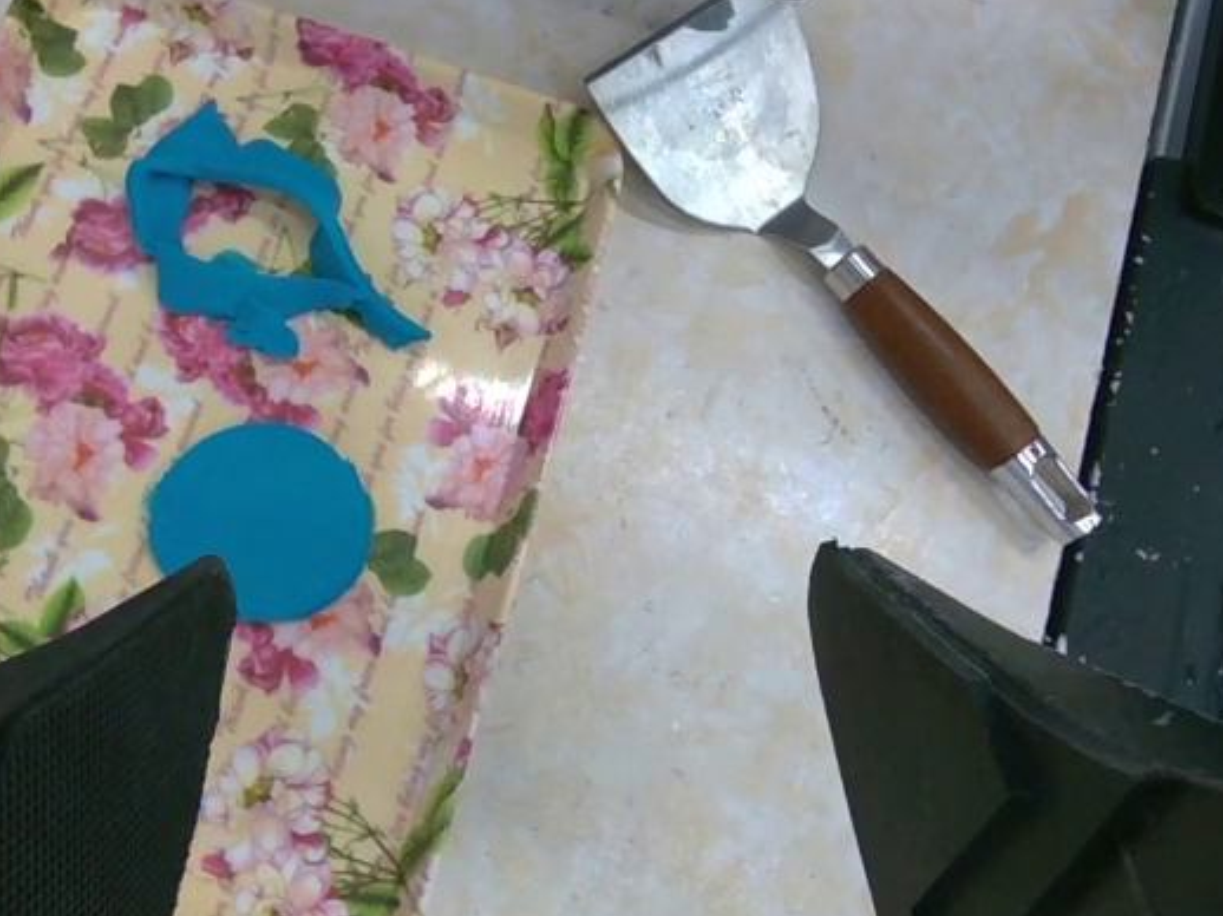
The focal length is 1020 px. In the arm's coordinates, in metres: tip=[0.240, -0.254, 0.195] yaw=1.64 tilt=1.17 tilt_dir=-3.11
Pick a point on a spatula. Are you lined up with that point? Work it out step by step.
Spatula: pixel (709, 90)
Where the gripper would land if it went straight down: (485, 669)
Offset right in the picture ≈ 0.075 m
Offset up in the picture ≈ 0.200 m
Picture right, in the arm's axes = (cos(yaw), sin(yaw)) = (cos(1.64), sin(1.64)) = (-0.069, 0.998)
Picture up, in the arm's axes = (-sin(yaw), cos(yaw)) = (-0.998, -0.069)
Move = offset right × picture right + offset up × picture up = 0.075 × (-0.069, 0.998) + 0.200 × (-0.998, -0.069) = (-0.205, 0.061) m
Goal = tip + move = (0.240, -0.254) + (-0.205, 0.061) = (0.035, -0.193) m
Length of the move = √((-0.205)² + 0.061²) = 0.214 m
Lined up (within 0.02 m)? 0.214 ≥ 0.02, so no
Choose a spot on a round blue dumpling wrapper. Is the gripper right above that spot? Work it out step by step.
Round blue dumpling wrapper: pixel (258, 501)
Where the gripper would land if it went straight down: (485, 669)
Offset right in the picture ≈ -0.071 m
Offset up in the picture ≈ 0.050 m
Picture right, in the arm's axes = (cos(yaw), sin(yaw)) = (cos(1.64), sin(1.64)) = (-0.069, 0.998)
Picture up, in the arm's axes = (-sin(yaw), cos(yaw)) = (-0.998, -0.069)
Move = offset right × picture right + offset up × picture up = -0.071 × (-0.069, 0.998) + 0.050 × (-0.998, -0.069) = (-0.045, -0.074) m
Goal = tip + move = (0.240, -0.254) + (-0.045, -0.074) = (0.195, -0.328) m
Length of the move = √((-0.045)² + (-0.074)²) = 0.087 m
Lined up (within 0.02 m)? 0.087 ≥ 0.02, so no
